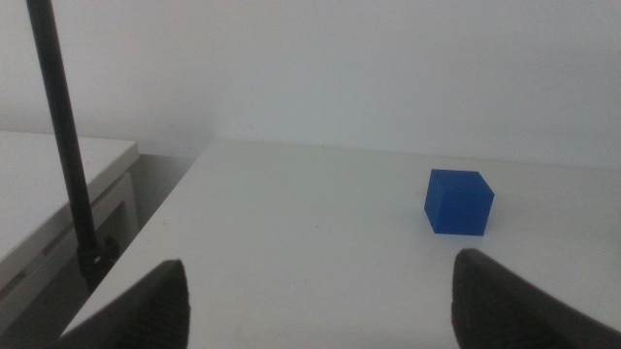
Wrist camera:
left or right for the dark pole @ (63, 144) Pretty sure it's left.
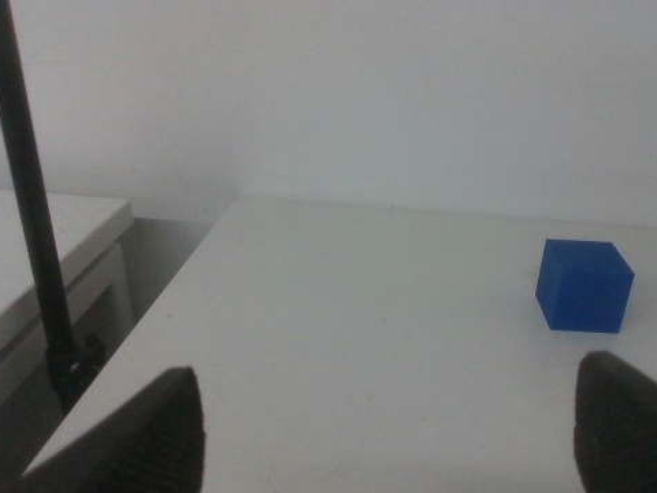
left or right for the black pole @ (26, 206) Pretty sure it's left.
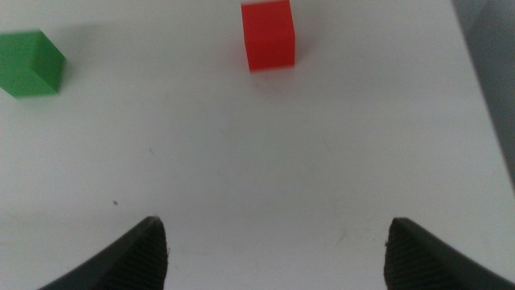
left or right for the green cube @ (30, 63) Pretty sure it's left.
